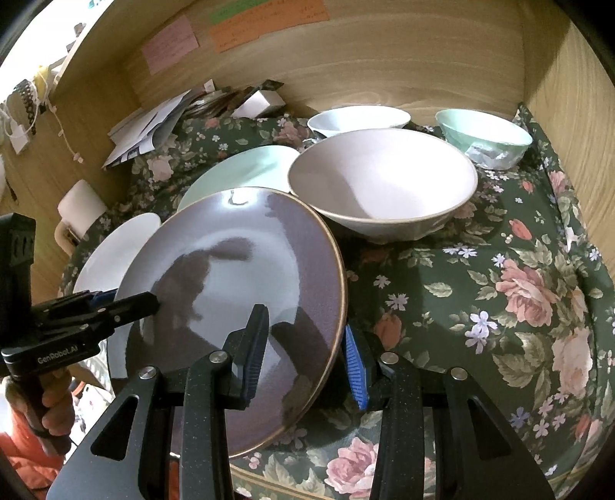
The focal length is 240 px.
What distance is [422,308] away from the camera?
0.14 metres

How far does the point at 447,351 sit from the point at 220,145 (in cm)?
36.9

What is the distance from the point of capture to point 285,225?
15.1 centimetres

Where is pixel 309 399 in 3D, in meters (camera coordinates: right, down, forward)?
(0.003, 0.060, 0.086)

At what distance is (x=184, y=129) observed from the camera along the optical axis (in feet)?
0.97

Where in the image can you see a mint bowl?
(484, 138)

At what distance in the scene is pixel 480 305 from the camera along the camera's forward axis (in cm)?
12.0

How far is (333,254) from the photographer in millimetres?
121

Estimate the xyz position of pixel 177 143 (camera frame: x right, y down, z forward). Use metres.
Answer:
(-0.195, -0.176, 0.310)

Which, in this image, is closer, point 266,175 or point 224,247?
point 224,247

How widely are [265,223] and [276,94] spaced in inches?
12.14

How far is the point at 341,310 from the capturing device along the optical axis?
4.11 inches

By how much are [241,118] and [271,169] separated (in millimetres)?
96

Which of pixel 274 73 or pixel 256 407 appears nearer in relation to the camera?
pixel 256 407

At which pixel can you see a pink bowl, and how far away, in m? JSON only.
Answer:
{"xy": [381, 180], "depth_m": 0.222}

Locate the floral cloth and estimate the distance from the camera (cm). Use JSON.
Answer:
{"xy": [499, 289], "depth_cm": 12.2}

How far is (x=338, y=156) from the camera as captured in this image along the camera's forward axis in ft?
0.74

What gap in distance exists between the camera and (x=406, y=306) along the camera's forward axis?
141 millimetres

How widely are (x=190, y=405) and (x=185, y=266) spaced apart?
145 mm

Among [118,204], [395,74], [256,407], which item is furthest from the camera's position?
[118,204]
